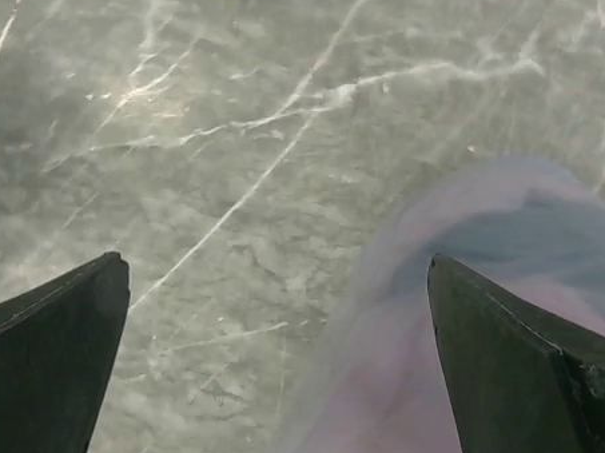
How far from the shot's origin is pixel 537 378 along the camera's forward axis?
0.084 metres

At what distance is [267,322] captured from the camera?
38.0cm

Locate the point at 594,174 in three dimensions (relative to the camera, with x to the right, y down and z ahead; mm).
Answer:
(220, -39, 393)

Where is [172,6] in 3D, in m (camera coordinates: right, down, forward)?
(-0.090, -0.154, 0.356)

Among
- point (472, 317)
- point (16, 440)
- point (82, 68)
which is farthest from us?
point (82, 68)

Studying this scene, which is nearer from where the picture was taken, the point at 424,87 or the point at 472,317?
the point at 472,317

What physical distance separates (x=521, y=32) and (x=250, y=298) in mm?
278

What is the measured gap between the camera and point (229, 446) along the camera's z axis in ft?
1.262

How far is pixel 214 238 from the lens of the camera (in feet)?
1.219

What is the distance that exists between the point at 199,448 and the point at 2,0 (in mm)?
342

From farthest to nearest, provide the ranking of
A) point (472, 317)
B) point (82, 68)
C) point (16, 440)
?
point (82, 68) > point (472, 317) > point (16, 440)

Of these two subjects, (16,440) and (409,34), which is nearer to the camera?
(16,440)

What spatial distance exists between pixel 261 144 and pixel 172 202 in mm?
74

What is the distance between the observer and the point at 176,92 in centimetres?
36.1

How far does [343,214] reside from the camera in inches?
14.90

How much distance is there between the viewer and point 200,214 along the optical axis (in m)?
0.369

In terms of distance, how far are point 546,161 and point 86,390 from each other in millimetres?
364

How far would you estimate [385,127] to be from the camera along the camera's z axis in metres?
0.376

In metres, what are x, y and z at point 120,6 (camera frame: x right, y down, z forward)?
(-0.126, -0.153, 0.353)

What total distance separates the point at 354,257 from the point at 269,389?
0.113 metres

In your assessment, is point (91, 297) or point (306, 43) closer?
point (91, 297)

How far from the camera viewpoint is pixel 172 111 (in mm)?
362

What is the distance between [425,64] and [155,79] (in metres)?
0.193
